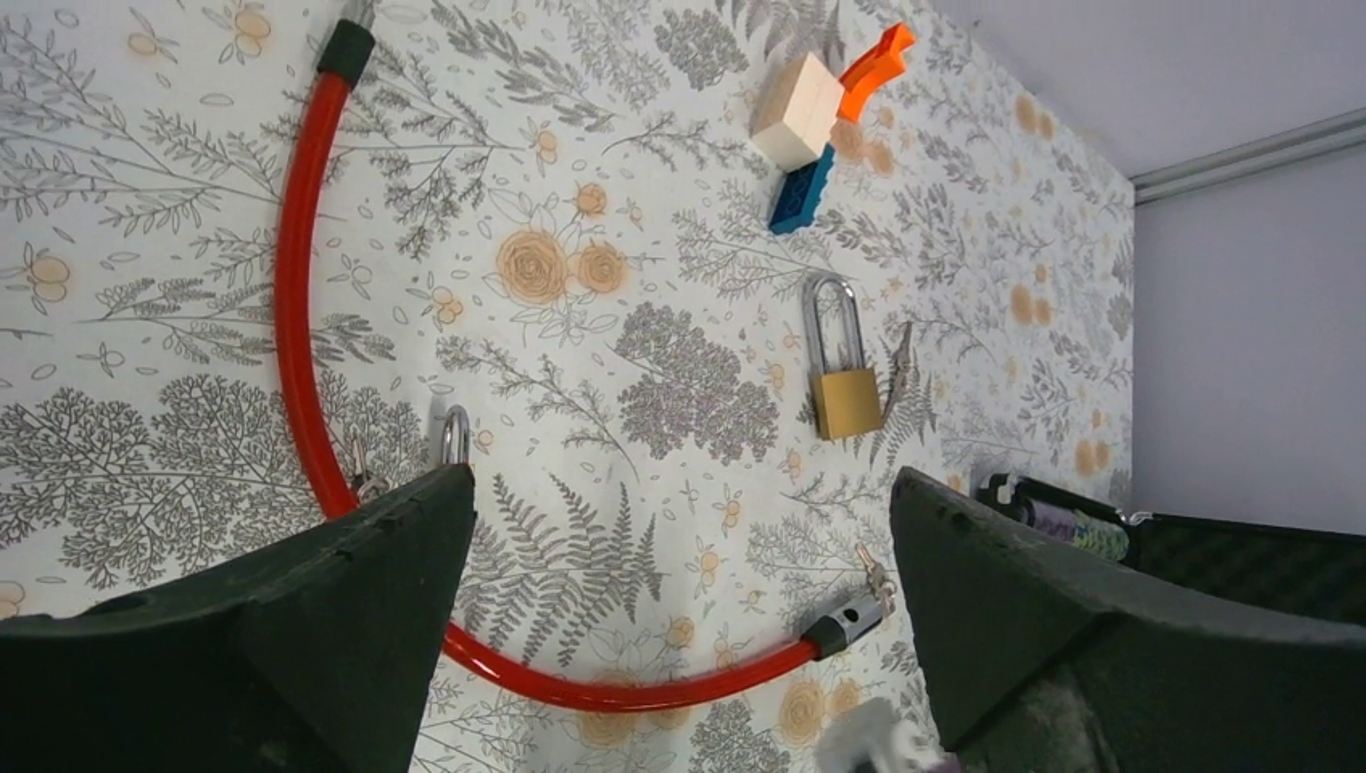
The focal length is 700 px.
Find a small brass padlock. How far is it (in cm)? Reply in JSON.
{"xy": [846, 390], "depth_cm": 47.9}
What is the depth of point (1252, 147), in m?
0.76
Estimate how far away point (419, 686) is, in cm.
12.1
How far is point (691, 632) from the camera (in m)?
0.40
